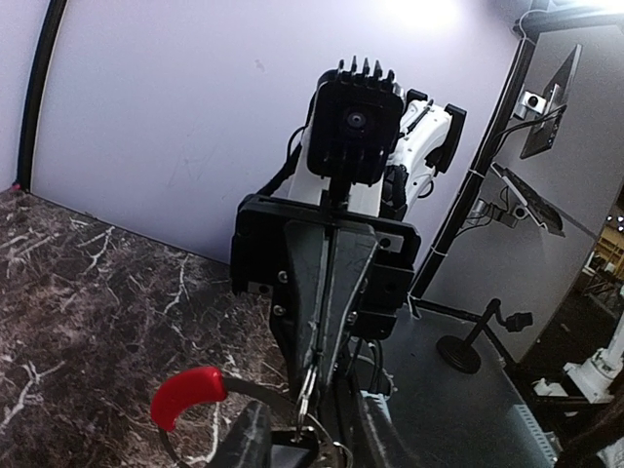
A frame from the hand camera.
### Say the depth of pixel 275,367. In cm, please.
45.3 cm, roughly.

